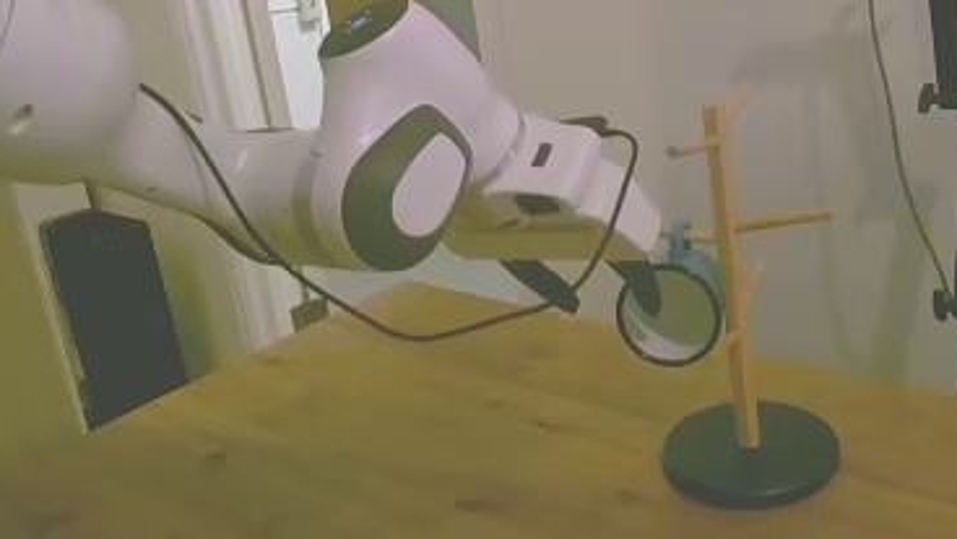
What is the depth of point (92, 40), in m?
0.486
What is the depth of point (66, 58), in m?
0.473
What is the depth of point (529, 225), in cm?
78.4
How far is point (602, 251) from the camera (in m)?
0.770
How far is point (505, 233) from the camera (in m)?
0.803
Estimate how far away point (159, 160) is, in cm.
63.4
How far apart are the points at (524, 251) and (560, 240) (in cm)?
4.8
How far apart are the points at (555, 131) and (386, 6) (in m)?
0.152
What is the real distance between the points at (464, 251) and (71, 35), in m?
0.429
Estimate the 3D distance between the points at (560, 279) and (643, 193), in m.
0.171
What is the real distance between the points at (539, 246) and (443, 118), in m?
0.180
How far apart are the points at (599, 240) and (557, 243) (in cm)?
4.1
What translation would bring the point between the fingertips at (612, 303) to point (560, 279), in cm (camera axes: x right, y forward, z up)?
-4.5, 0.8, 1.9
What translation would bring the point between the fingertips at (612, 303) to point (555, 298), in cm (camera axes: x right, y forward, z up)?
-5.0, 0.7, 0.4
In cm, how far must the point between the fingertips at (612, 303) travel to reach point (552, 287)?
5.4
